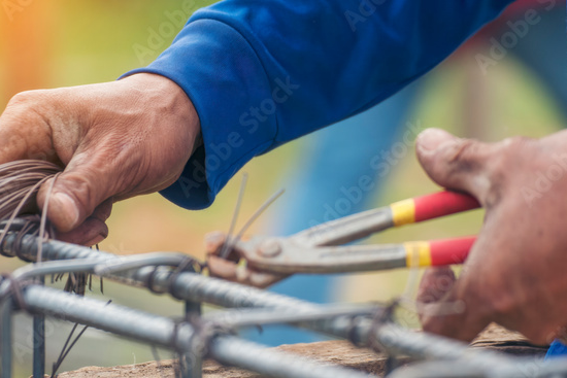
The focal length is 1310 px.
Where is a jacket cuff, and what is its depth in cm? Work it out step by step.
Position in the image: (217, 106)
Opposite edges: (210, 203), (212, 20)
Size in pixels = sqrt((212 - 210)^2 + (203 - 20)^2) = 183 px
Actual size: about 14.2 cm
Depth = focal length * actual size / size in pixels = 1310 * 14.2 / 183 = 101.7 cm
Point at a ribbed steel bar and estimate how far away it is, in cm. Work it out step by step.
Position in the image: (268, 300)
Opposite edges: (8, 238), (520, 362)
Size in pixels = sqrt((520 - 8)^2 + (362 - 238)^2) = 527 px
Actual size: about 28.4 cm
Depth = focal length * actual size / size in pixels = 1310 * 28.4 / 527 = 70.6 cm
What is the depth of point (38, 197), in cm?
88.5
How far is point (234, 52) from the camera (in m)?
1.014
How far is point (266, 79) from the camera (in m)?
1.030
